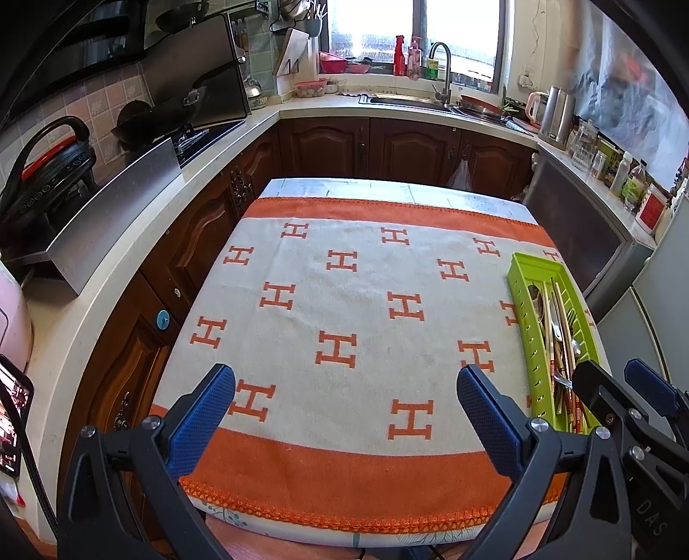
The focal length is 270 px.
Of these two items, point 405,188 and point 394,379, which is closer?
point 394,379

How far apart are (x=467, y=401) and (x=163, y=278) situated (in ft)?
1.664

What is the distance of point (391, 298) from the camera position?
1.179 feet

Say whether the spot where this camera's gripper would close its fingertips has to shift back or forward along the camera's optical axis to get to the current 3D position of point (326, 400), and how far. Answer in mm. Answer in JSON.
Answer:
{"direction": "forward", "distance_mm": 138}

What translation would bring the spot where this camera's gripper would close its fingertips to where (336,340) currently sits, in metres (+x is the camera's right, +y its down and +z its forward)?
(-0.008, 0.024, 0.187)

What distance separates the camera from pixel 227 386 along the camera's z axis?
105 millimetres

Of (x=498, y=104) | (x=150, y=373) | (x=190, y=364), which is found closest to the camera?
(x=190, y=364)

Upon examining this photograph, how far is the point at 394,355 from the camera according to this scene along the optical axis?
11.98 inches

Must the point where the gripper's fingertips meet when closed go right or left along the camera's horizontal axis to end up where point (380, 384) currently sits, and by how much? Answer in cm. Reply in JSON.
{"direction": "right", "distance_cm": 4.3}

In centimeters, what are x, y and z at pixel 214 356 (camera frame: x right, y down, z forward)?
(-16.2, 8.1, 30.1)

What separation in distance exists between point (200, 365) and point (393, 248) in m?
0.339

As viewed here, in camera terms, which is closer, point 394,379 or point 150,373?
point 394,379

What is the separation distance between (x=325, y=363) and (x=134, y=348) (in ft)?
1.095

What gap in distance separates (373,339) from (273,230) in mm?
275

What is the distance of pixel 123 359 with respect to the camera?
1.011 ft

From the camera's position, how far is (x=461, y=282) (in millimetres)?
377

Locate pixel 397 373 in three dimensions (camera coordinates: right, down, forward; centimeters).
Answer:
(6.3, 9.3, 28.9)

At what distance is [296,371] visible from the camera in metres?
0.292

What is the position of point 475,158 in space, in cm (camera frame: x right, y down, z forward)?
(55.4, -55.7, 90.4)

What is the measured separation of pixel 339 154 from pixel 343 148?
32mm

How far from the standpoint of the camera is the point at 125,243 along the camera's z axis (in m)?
0.308

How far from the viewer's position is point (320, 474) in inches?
8.50

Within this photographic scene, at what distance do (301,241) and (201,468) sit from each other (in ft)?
1.213

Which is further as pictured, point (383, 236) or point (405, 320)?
point (383, 236)

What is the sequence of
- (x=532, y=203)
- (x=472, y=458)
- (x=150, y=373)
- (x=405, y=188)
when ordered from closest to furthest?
(x=472, y=458), (x=150, y=373), (x=405, y=188), (x=532, y=203)

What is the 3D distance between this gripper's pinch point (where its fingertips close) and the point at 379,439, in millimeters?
164

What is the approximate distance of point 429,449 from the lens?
0.229m
